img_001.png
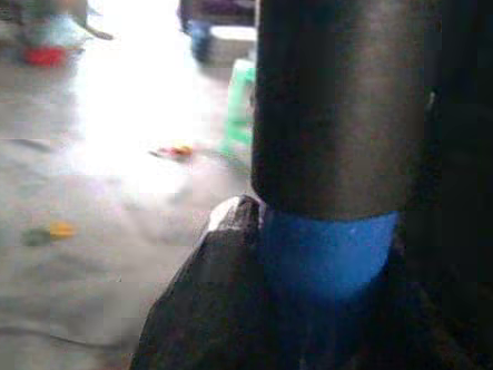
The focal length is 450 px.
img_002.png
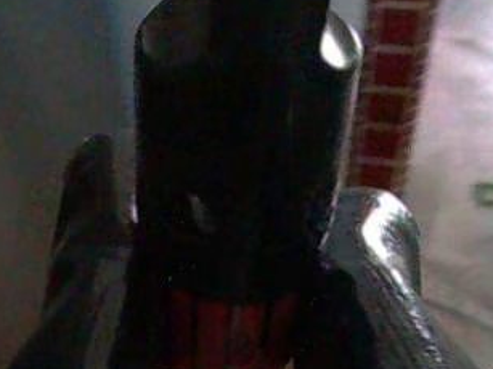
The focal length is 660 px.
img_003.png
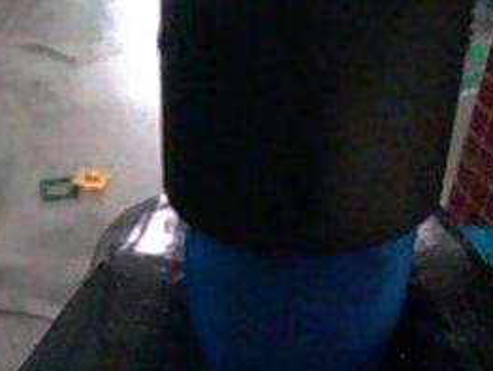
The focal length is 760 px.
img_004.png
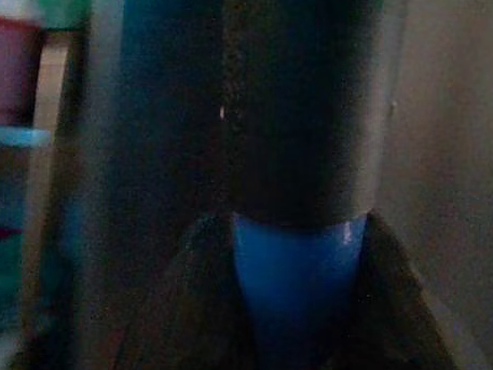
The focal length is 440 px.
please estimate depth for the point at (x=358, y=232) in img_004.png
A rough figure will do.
6 centimeters

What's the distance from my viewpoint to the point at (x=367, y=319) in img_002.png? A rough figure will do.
7 centimeters

